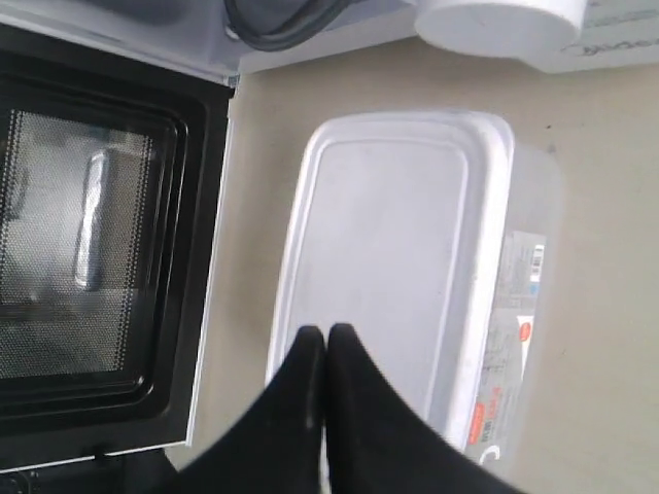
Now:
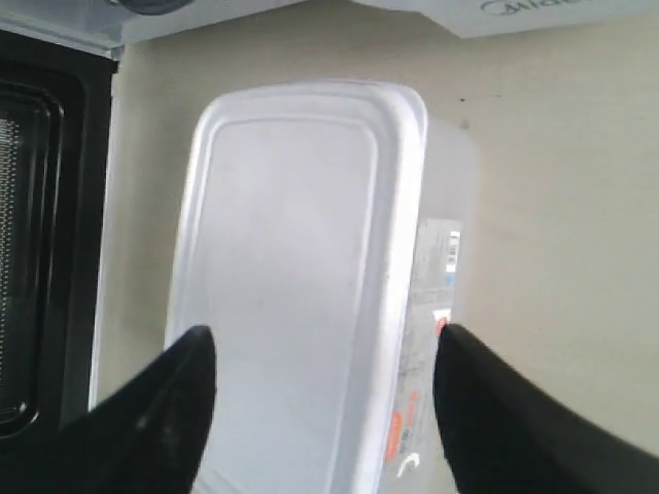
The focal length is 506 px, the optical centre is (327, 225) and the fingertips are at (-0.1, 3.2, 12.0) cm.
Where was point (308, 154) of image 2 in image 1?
[405, 172]
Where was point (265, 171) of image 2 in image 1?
[365, 185]
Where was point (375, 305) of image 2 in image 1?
[463, 304]
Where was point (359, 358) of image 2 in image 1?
[447, 351]
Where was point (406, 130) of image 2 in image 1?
[494, 153]
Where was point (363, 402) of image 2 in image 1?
[450, 388]
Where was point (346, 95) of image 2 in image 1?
[441, 121]
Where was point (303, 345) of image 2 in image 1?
[396, 337]
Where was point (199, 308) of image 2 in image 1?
[303, 302]
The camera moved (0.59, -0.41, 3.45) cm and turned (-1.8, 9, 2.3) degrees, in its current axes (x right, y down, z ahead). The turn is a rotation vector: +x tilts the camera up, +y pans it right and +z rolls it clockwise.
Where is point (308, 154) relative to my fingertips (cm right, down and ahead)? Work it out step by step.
In image 1: (405, 172)
Lens distortion: small
With the camera's turn undone = (405, 172) rotated by (1.8, -9, -2.3) degrees = (323, 155)
Parallax in x = 323 − 308 = 15 px
Pixels from centre = 323 − 327 = -4 px
Depth = (focal length × move right − pixels from centre × move ahead) / parallax = (506 × 0.59 − (-4) × 3.45) / 15 = (298.54 − (-13.8)) / 15 = 312.34 / 15 = 20.8 cm
Right of the camera = (x − centre x) × depth / focal length = (308 − 327) × 20.8 / 506 = -0.8 cm
Down from the camera = (y − centre y) × depth / focal length = (154 − 225) × 20.8 / 506 = -2.9 cm
From the fingertips = (right, down, depth) − fingertips = (-0.8, -2.9, 20.8) − (-0.1, 3.2, 12.0) = (-0.7, -6.1, 8.8) cm
Between the fingers? no
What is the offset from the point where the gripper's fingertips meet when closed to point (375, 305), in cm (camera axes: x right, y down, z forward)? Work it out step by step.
In image 1: (463, 304)
Lens distortion: small
With the camera's turn undone = (463, 304) rotated by (1.8, -9, -2.3) degrees = (383, 282)
Parallax in y = 282 − 305 = -23 px
Pixels from centre = 282 − 225 = 57 px
Depth = (focal length × move down − pixels from centre × move ahead) / parallax = (506 × (-0.41) − 57 × 3.45) / (-23) = (-207.46 − 196.65) / (-23) = -404.11 / (-23) = 17.6 cm
Right of the camera = (x − centre x) × depth / focal length = (375 − 327) × 17.6 / 506 = 1.7 cm
Down from the camera = (y − centre y) × depth / focal length = (305 − 225) × 17.6 / 506 = 2.8 cm
From the fingertips = (right, down, depth) − fingertips = (1.7, 2.8, 17.6) − (-0.1, 3.2, 12.0) = (1.8, -0.4, 5.6) cm
Between the fingers? no
